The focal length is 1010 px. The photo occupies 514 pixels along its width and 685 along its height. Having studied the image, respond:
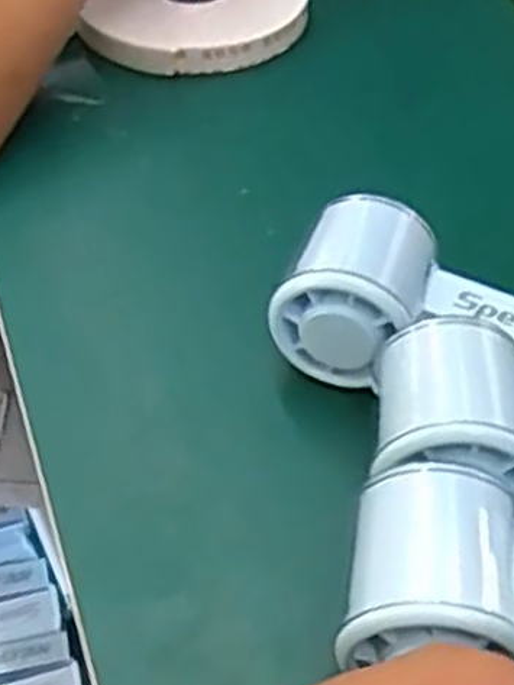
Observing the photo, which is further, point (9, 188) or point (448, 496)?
point (9, 188)

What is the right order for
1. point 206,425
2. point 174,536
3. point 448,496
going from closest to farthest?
point 448,496
point 174,536
point 206,425

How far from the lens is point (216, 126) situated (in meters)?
0.527

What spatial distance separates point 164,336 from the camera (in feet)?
1.410

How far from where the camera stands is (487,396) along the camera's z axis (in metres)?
0.331

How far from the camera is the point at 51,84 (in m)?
0.552

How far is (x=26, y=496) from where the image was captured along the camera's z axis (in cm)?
71.2

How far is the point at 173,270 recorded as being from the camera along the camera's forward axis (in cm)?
45.0

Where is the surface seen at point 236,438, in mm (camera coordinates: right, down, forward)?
(-8, 38, 396)

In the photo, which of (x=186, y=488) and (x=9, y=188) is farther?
(x=9, y=188)

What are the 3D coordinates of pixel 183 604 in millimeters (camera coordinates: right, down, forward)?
(-25, 89, 342)

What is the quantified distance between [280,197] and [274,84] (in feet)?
0.306

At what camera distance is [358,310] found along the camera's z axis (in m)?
0.375

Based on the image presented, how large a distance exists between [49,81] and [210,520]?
0.961ft

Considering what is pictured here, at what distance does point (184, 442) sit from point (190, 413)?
15mm

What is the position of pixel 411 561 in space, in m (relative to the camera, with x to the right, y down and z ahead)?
(0.047, 0.066, 0.301)

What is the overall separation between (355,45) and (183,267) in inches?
8.36

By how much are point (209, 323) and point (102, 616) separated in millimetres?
145

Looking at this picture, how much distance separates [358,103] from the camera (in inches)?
21.89

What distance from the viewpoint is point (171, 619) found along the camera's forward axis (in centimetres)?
33.7

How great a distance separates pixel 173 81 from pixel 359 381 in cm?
24.2

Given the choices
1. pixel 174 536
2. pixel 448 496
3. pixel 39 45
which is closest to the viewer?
pixel 448 496

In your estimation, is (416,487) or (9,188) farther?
(9,188)
